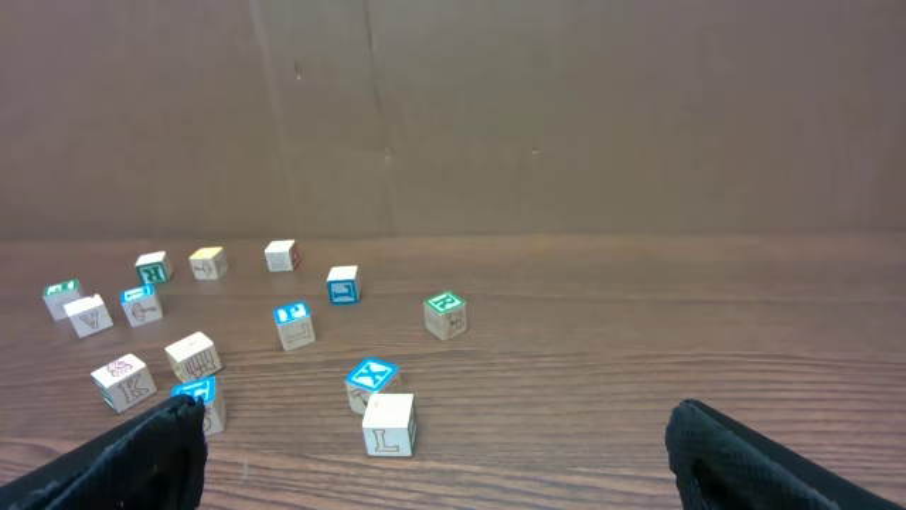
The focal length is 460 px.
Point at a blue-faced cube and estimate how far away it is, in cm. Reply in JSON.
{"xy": [373, 377], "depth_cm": 33.7}
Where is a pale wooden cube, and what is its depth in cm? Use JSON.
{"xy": [123, 381], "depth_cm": 35.9}
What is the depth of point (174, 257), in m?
0.639
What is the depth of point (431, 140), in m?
0.591
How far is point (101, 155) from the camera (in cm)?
67.4
